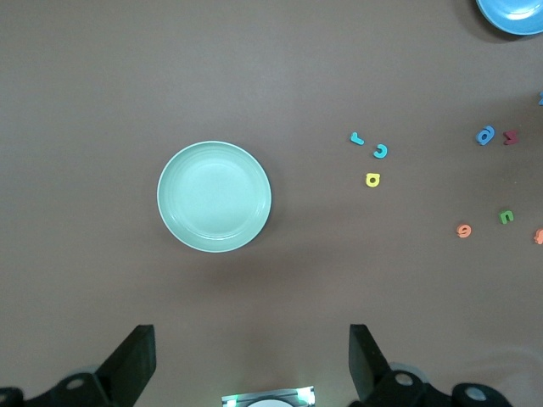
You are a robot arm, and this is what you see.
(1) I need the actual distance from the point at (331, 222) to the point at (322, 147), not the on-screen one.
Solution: Around 0.141 m.
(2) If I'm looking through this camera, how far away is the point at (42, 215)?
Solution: Around 0.590 m.
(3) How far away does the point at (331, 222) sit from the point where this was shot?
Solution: Around 0.623 m.
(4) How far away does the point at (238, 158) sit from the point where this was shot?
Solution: Around 0.580 m.
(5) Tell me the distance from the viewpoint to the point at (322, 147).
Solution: Around 0.595 m.
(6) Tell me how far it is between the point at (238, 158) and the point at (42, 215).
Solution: Around 0.371 m.
